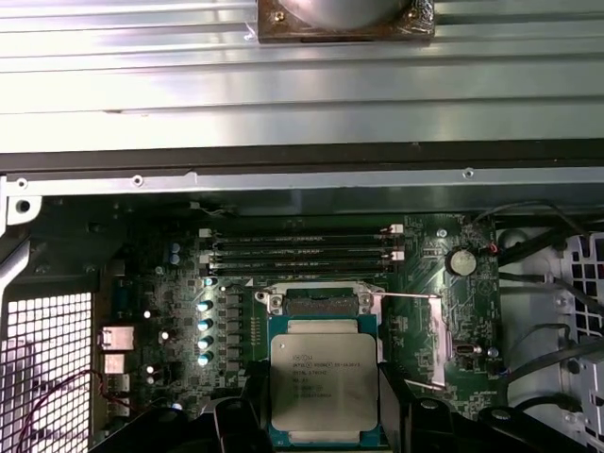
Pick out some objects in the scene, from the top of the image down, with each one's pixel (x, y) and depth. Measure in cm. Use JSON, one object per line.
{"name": "black cable", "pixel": [514, 221], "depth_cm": 31.3}
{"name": "black cable", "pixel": [578, 227], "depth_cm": 28.2}
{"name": "black RAM slot", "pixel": [263, 234], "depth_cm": 30.2}
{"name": "black RAM slot", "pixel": [294, 238], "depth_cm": 30.1}
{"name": "black RAM slot", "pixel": [282, 244], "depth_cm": 30.0}
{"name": "black cable", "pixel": [522, 250], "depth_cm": 30.6}
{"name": "black RAM slot", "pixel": [321, 256], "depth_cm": 29.9}
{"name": "black RAM slot", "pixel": [306, 263], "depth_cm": 29.9}
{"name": "black RAM slot", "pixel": [294, 273], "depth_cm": 29.9}
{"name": "green motherboard", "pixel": [200, 281], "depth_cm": 29.9}
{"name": "black cable", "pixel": [592, 304], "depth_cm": 27.5}
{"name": "black cable", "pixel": [566, 342], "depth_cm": 29.9}
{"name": "black cable", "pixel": [558, 357], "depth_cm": 23.0}
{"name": "metal CPU socket", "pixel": [322, 384], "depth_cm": 14.6}
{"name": "black cable", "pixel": [565, 402], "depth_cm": 29.3}
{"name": "red black wire", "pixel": [28, 420], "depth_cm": 20.4}

